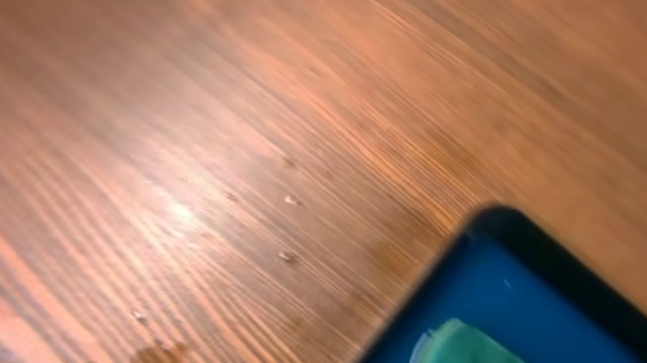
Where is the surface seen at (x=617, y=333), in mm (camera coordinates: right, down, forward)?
(188, 97, 353)

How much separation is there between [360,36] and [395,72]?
0.038 metres

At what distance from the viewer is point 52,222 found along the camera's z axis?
14.24 inches

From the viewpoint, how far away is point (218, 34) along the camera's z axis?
0.419m

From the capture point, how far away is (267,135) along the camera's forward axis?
0.394 meters

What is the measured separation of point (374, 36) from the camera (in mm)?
430

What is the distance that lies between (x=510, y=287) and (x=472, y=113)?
0.416 ft

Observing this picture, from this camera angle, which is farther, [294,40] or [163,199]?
[294,40]

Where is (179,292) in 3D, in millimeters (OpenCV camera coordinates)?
(-86, 67, 352)

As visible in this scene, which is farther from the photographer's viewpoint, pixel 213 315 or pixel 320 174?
pixel 320 174

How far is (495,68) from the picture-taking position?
42.8 cm

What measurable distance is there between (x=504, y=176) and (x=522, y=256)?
0.061m

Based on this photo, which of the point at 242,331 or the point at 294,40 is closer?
the point at 242,331

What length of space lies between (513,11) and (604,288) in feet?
0.747

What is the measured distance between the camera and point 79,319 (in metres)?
0.343

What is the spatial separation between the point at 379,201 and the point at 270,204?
7.1 centimetres

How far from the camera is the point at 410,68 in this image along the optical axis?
0.422 metres

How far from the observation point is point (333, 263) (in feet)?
1.199

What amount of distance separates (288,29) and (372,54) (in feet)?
0.206

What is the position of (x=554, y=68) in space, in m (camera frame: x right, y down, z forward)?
(0.175, -0.085, 0.433)

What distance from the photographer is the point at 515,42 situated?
438 mm
